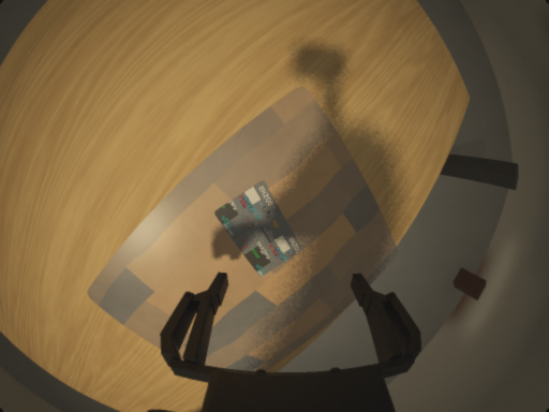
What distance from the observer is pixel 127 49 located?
0.405ft

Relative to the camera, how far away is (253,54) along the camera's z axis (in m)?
0.161

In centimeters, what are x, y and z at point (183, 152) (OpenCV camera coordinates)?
(-7.8, -4.6, 16.6)

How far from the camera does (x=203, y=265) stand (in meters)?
0.194

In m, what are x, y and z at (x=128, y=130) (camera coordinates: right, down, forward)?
(-0.127, -0.066, 0.146)

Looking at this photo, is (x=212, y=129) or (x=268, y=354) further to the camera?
(x=268, y=354)

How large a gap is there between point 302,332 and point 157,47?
37.3 centimetres

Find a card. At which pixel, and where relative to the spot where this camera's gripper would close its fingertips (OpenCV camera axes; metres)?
(258, 229), offset (-0.028, -0.041, 0.032)

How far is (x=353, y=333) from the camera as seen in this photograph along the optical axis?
1.581 meters

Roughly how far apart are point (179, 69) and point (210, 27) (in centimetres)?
5.3

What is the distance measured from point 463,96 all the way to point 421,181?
0.258 metres

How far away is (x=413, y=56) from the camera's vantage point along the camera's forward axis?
0.213 meters

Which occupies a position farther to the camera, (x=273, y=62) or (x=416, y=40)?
(x=416, y=40)

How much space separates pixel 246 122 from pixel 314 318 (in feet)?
0.830

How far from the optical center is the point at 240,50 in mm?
157

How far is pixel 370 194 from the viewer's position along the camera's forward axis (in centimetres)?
23.5

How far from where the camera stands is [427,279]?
180.5 centimetres
